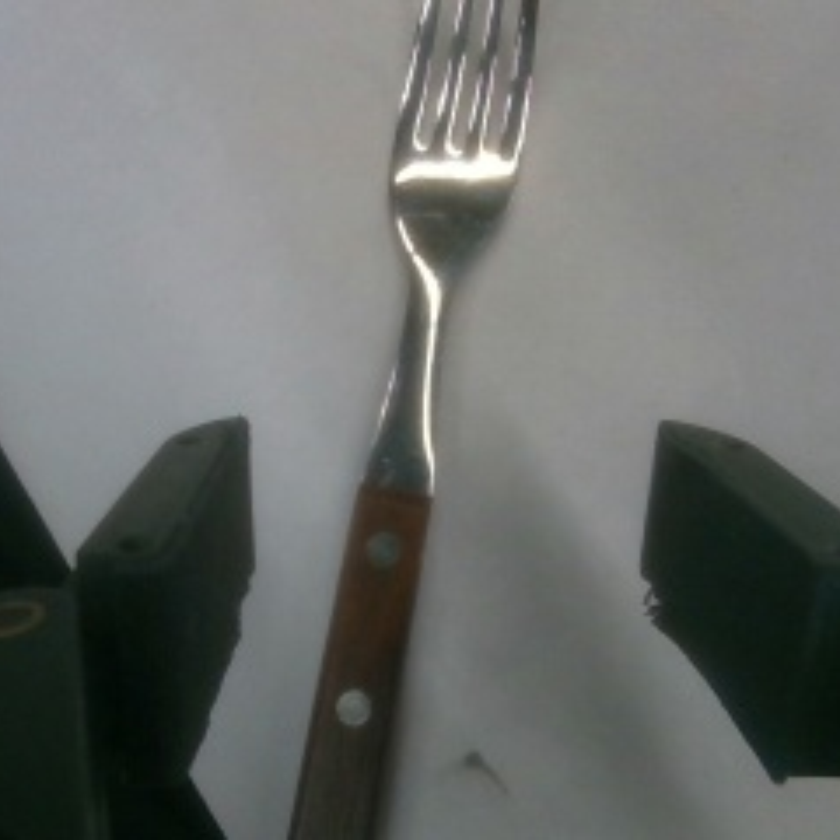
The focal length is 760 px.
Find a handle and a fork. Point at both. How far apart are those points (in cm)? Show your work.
Handle: at (351, 715), depth ≈ 12.9 cm
Fork: at (460, 120), depth ≈ 14.6 cm
Offset in the image plane ≈ 11.0 cm
Depth offset = 14.6 − 12.9 = 1.7 cm
Distance = √(offset in the image plane² + depth offset²) = √(11.0² + 1.7²) = 11.1 cm
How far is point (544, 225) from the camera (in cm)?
14.3
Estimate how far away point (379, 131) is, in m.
0.147
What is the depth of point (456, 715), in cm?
13.6
